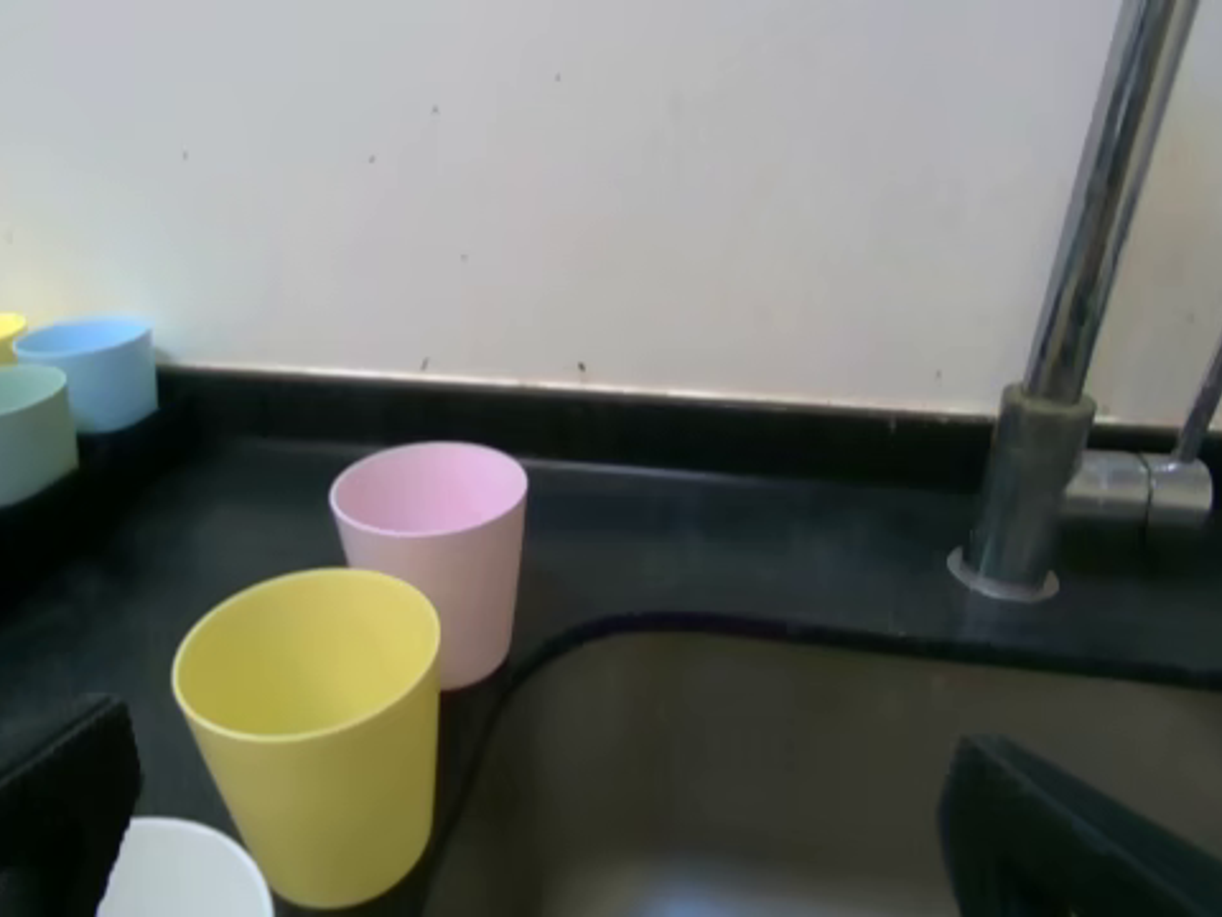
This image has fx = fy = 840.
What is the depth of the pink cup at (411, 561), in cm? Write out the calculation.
Real size ≈ 6.6 cm
Edges: (348, 555), (518, 572)
Apparent size = √((518 - 348)² + (572 - 555)²) = 171 px
Distance = focal length · real size / apparent size = 840 · 6.6 / 171 = 32.4 cm
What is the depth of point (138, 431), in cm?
49.2
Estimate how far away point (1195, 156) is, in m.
0.402
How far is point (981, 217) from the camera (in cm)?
43.6
